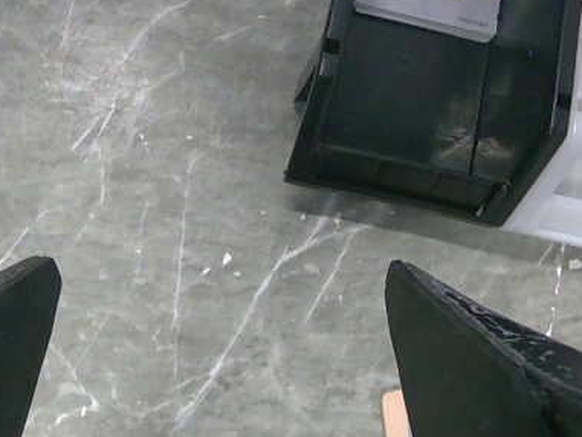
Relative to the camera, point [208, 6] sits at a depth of 34.5 cm.
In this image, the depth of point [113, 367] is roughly 32.0 cm.
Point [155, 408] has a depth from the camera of 32.2 cm.
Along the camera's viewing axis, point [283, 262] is 33.9 cm out.
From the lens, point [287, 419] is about 33.2 cm away.
